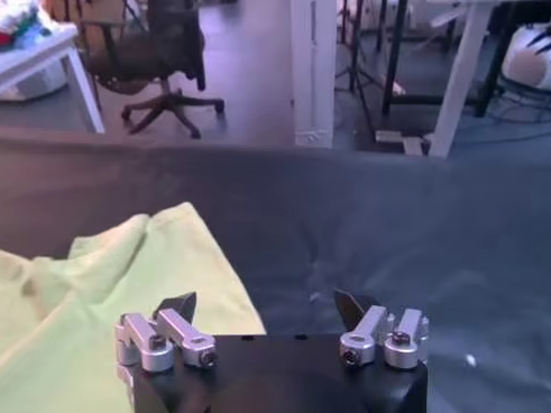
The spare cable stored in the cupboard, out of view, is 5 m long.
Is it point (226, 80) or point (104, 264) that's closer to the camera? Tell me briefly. Between point (226, 80) and point (104, 264), the one more in the foreground is point (104, 264).
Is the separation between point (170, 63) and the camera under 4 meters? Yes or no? Yes
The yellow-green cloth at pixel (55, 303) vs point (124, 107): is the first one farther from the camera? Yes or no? No
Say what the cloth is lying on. The cloth is lying on a dark, flat surface.
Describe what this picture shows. A robot gripper is held over a dark surface with a pale yellow-green cloth on the left, and a room with a black office chair, white table legs and equipment is in the background.
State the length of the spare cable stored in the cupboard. 5 m
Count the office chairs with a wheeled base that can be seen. There is one office chair with a wheeled base.
